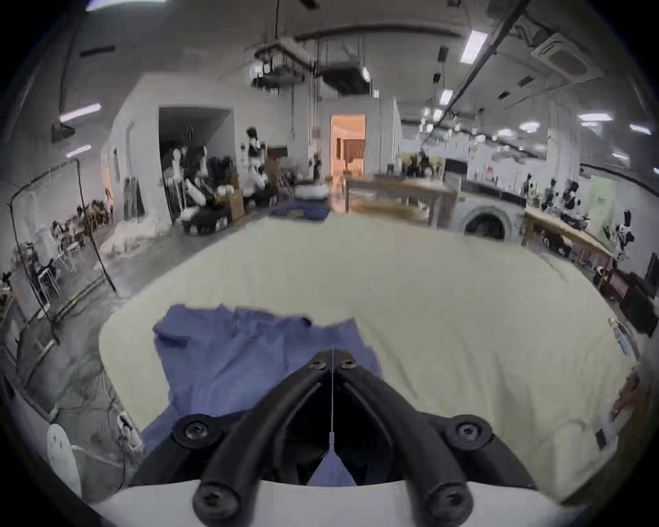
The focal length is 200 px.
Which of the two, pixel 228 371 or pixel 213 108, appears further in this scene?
pixel 213 108

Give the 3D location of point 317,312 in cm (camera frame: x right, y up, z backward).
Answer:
(-2.4, -9.6, -38.0)

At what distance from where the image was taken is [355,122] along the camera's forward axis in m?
5.143

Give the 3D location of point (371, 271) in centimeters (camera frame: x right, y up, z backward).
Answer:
(11.3, -2.0, -51.5)

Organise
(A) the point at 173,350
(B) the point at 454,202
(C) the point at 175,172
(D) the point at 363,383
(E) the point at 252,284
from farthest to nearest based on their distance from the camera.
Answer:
(C) the point at 175,172 > (B) the point at 454,202 > (E) the point at 252,284 > (A) the point at 173,350 > (D) the point at 363,383

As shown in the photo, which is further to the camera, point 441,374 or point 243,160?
point 243,160

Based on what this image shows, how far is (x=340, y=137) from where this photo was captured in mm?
5636

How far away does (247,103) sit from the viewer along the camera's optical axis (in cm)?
352.1

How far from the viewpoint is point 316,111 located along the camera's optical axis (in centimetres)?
490.7

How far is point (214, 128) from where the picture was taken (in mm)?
3599

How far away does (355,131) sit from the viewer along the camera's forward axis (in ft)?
17.508

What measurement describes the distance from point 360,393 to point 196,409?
26.8 centimetres

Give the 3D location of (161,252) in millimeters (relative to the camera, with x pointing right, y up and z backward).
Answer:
(-2179, 155, -1912)

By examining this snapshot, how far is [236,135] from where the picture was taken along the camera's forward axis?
142.23 inches

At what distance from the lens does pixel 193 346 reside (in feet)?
0.881

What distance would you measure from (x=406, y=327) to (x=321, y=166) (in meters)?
3.770

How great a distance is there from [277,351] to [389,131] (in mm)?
6406

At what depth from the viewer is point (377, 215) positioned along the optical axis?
1.532m

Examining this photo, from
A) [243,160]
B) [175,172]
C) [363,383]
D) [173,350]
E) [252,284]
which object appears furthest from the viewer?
[243,160]

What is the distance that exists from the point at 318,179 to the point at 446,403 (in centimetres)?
390.9

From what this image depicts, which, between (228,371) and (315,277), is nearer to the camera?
(228,371)

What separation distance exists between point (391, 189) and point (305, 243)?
40.72 inches

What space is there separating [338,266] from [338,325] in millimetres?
224
